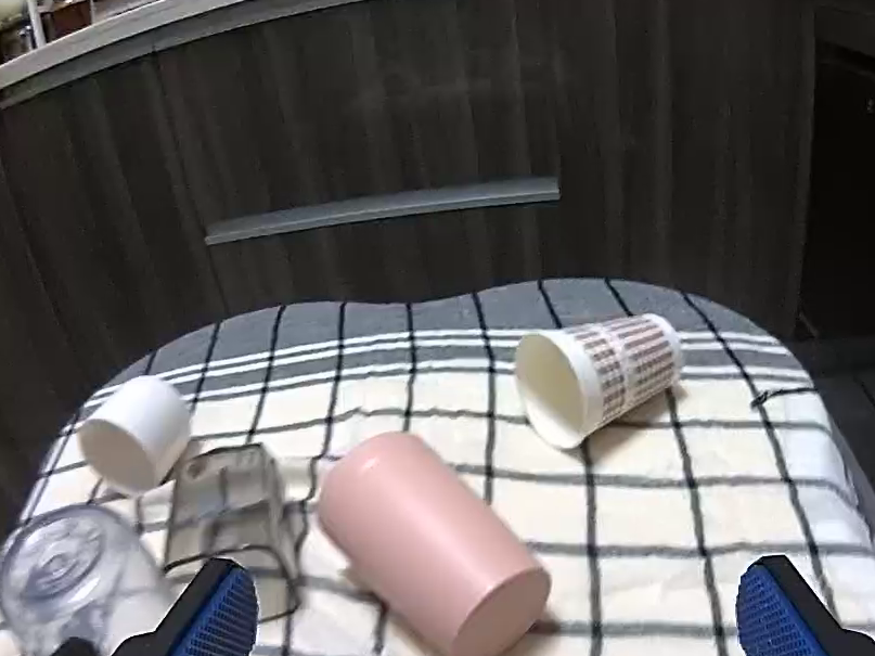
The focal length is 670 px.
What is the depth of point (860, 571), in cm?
30.4
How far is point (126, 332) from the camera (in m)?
1.14
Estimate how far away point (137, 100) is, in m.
0.88
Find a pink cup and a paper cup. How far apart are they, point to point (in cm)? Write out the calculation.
Pink cup: at (422, 540), depth ~ 28.8 cm
Paper cup: at (579, 378), depth ~ 37.3 cm
Offset across the image ~ 10.7 cm
Depth offset = 37.3 - 28.8 = 8.5 cm
Total distance = sqrt(offset across the image**2 + depth offset**2) = sqrt(10.7**2 + 8.5**2) = 13.7 cm
